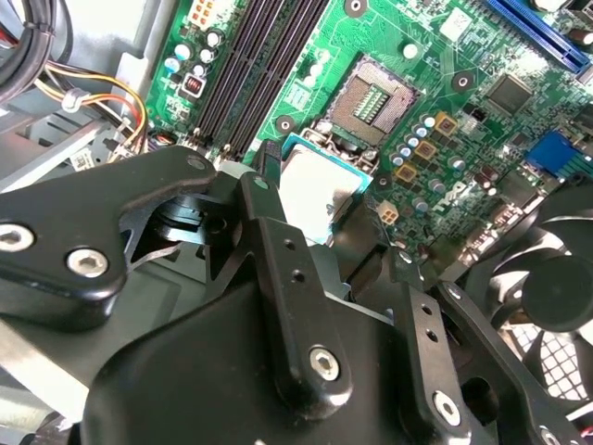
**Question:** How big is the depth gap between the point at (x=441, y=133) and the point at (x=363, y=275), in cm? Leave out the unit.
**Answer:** 9.0

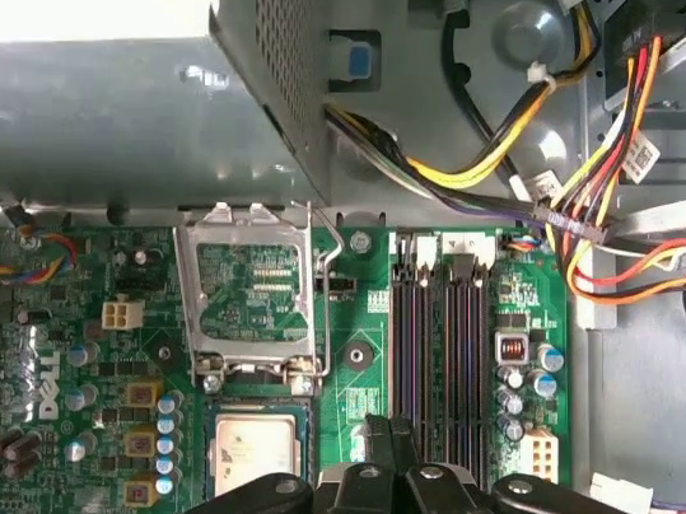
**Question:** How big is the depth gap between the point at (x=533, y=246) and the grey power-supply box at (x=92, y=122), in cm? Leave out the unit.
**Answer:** 9.0

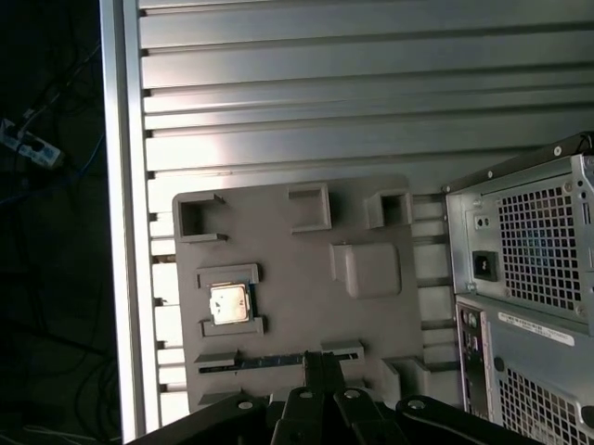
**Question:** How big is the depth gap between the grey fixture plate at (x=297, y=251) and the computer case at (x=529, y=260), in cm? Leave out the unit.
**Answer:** 9.0

